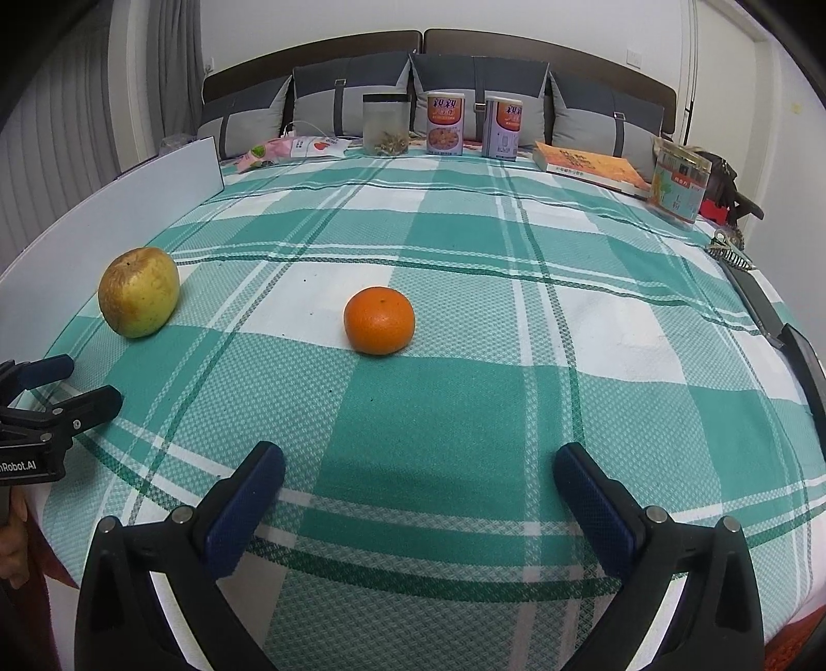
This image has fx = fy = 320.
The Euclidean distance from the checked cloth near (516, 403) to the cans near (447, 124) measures 49.7 centimetres.
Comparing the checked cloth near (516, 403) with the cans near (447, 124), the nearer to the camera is the checked cloth.
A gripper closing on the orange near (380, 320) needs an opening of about 3.2 centimetres.
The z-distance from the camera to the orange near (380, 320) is 13.3 centimetres.
